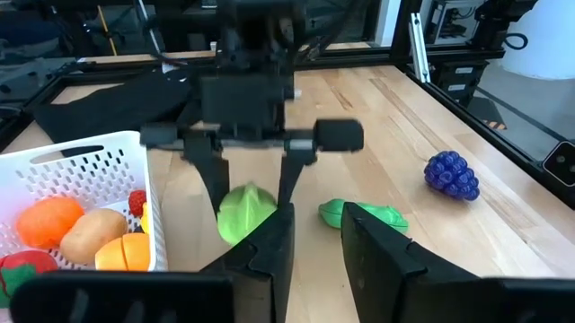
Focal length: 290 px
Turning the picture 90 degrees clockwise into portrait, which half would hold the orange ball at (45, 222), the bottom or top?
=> top
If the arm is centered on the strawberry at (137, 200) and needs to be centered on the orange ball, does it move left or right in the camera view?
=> left
